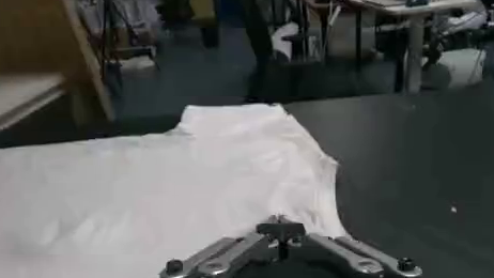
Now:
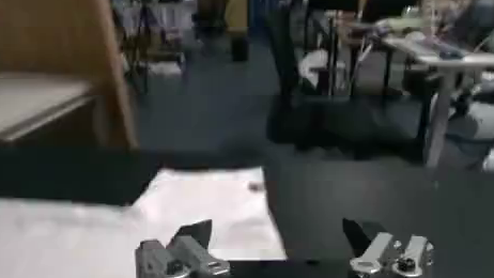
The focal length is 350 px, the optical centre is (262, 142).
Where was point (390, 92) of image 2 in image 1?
[364, 55]
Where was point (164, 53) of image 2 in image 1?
[134, 49]
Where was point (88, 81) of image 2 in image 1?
[61, 74]
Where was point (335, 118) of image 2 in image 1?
[313, 81]
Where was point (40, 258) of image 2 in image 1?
[41, 217]
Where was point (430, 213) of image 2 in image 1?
[411, 128]
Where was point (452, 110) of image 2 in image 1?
[425, 59]
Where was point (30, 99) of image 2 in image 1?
[4, 96]
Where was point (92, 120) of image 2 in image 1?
[71, 112]
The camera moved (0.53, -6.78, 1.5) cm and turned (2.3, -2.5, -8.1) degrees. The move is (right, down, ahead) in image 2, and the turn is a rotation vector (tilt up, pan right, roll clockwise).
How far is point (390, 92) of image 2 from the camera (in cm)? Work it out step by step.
In image 1: (364, 55)
Lens distortion: small
Corrected for the turn = (364, 55) rotated by (-2.3, 2.5, 8.1) degrees = (390, 85)
Parallax in y = 85 - 92 = -7 px, too small to triangulate
Depth by eye ≈ 364.3 cm
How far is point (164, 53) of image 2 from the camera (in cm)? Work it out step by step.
In image 1: (134, 49)
Lens distortion: small
Corrected for the turn = (134, 49) rotated by (-2.3, 2.5, 8.1) degrees = (165, 49)
Parallax in y = 49 - 53 = -4 px, too small to triangulate
Depth by eye ≈ 508.4 cm
